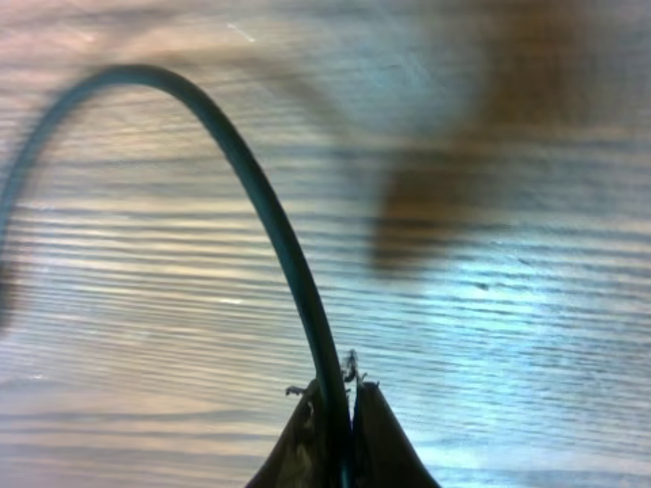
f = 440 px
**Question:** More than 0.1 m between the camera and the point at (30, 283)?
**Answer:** yes

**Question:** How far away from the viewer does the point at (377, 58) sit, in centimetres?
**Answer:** 8.7

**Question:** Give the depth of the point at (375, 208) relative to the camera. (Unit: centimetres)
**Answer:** 10.3

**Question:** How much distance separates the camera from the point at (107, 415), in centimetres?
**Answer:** 18.4

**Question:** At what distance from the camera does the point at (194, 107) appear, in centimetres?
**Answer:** 10.5

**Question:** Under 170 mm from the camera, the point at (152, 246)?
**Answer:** yes

